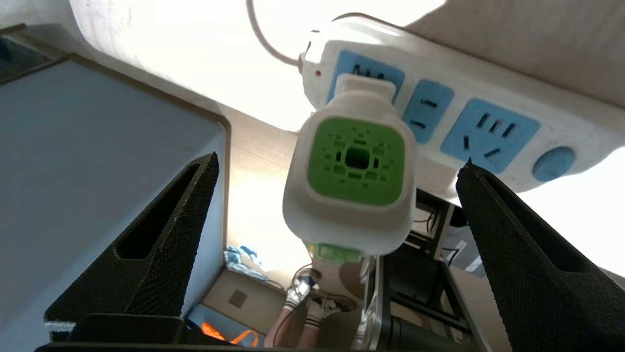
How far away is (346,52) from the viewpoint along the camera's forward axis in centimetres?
16.8

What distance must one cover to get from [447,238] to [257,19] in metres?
0.86

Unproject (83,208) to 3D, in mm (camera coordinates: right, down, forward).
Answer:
(-685, 84, 948)

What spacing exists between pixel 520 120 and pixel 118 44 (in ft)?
0.93

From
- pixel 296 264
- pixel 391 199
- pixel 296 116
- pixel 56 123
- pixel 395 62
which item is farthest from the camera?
pixel 296 264

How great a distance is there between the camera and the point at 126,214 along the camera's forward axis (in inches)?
38.08

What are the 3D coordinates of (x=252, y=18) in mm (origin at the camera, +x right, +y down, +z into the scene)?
(-39, -101, 201)

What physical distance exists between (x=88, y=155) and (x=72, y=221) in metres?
0.27

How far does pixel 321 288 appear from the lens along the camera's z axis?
1.91 meters

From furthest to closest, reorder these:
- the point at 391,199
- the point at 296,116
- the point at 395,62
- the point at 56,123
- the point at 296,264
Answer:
the point at 296,264
the point at 56,123
the point at 296,116
the point at 395,62
the point at 391,199

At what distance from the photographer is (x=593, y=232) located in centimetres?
21.9

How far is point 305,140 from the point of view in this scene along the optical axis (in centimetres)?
12.7

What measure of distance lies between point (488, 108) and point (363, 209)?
0.09m

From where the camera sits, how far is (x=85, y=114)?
3.931 feet

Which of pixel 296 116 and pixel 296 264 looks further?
pixel 296 264

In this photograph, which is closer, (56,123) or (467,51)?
(467,51)

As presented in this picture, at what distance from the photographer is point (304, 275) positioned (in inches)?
72.65

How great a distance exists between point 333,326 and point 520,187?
6.385ft

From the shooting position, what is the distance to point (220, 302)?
201.5cm

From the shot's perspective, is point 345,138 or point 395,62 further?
point 395,62

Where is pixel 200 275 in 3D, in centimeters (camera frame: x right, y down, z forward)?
(-64.1, 53.4, 180.9)

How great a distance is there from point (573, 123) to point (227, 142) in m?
1.33

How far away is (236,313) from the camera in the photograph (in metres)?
1.99
